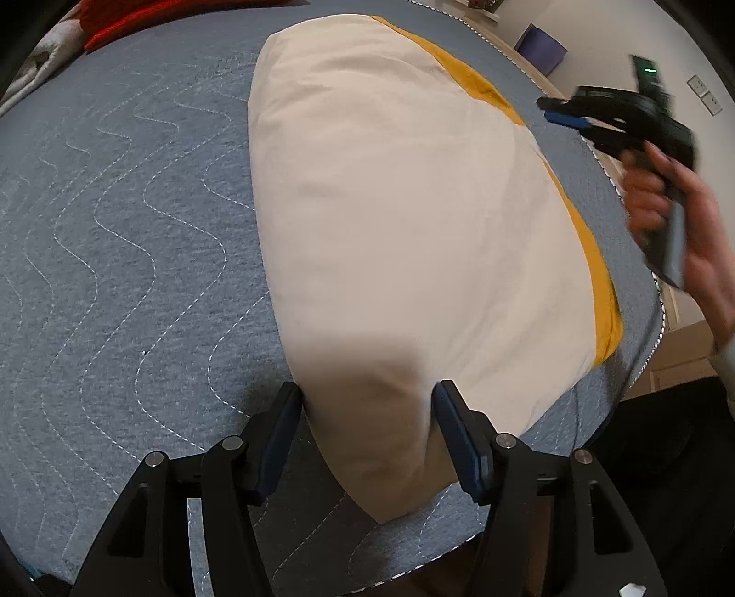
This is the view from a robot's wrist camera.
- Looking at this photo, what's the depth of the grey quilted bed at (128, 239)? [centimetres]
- It's roughly 14 centimetres from the lens.
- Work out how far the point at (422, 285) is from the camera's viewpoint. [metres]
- About 0.14 metres.
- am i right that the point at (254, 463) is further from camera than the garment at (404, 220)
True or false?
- False.
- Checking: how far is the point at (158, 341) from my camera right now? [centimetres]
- Roughly 13 centimetres from the viewpoint.
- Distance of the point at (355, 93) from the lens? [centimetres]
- Estimated at 16 centimetres.
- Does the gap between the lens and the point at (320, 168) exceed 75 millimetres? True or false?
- True.
